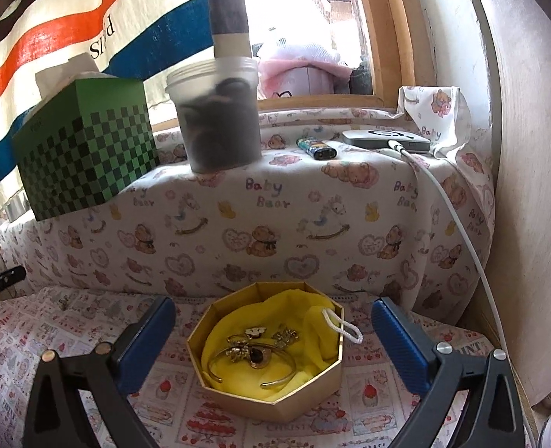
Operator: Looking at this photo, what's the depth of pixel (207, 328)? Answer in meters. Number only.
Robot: 0.182
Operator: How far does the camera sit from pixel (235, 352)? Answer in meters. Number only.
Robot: 0.166
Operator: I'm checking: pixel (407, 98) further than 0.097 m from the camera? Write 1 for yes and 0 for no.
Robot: 1
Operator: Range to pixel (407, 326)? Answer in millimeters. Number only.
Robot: 74
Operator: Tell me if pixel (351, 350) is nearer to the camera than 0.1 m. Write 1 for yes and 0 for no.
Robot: 0
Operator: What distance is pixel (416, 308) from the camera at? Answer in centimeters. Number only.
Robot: 25.4
